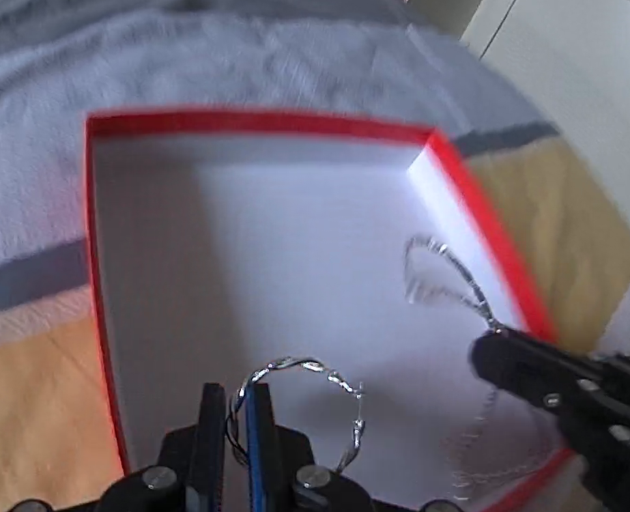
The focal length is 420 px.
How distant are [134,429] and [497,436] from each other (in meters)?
0.17

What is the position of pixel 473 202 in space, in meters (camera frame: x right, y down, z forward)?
(0.096, -0.033, 0.238)

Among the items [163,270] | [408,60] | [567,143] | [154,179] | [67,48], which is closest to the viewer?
[163,270]

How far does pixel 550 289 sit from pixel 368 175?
15.8 centimetres

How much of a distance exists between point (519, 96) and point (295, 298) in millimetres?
469

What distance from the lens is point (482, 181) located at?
0.30 metres

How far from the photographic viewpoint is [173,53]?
25.7 cm

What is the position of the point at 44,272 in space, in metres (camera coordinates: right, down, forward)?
(-0.112, 0.005, 0.149)

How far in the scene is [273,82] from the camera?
276 mm

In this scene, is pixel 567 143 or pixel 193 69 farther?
pixel 567 143

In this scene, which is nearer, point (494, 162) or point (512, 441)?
point (512, 441)

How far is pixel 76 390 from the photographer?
130mm

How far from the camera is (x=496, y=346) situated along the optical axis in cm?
14.2

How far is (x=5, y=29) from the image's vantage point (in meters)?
0.23

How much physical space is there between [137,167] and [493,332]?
175mm

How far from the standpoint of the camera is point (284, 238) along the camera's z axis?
0.682 feet

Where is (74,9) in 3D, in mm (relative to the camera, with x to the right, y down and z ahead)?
(-188, -215, 266)

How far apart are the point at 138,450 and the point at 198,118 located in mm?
150

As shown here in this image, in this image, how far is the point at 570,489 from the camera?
184mm

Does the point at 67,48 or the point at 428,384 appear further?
the point at 67,48

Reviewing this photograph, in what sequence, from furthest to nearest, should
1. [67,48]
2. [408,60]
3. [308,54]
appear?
[408,60], [308,54], [67,48]

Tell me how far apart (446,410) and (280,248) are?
0.373ft

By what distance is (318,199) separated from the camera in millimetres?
230
